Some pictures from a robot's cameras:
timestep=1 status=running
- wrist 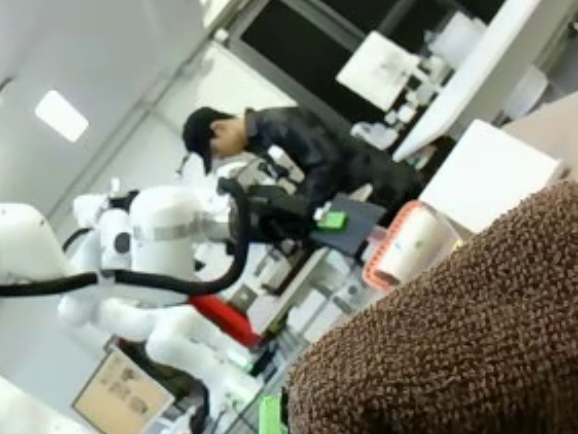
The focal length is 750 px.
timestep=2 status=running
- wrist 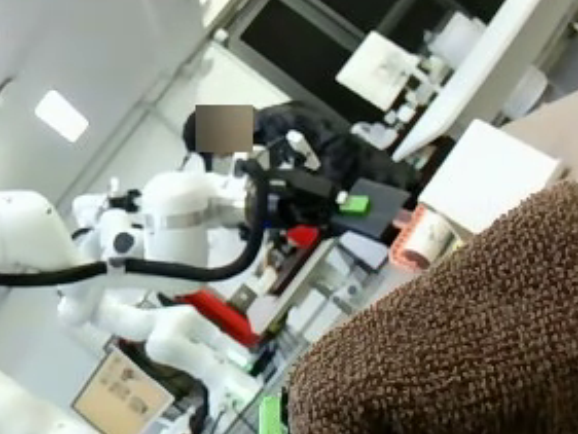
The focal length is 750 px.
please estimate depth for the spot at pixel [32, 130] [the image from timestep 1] 4.33 m
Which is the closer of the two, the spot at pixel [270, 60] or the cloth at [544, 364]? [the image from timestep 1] the cloth at [544, 364]
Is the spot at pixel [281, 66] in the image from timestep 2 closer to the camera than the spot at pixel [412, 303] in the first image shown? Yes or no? no
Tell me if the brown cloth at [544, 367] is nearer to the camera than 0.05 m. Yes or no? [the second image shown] no
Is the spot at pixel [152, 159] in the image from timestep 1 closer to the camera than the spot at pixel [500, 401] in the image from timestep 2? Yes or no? no
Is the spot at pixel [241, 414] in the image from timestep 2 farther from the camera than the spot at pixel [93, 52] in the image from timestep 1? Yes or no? no
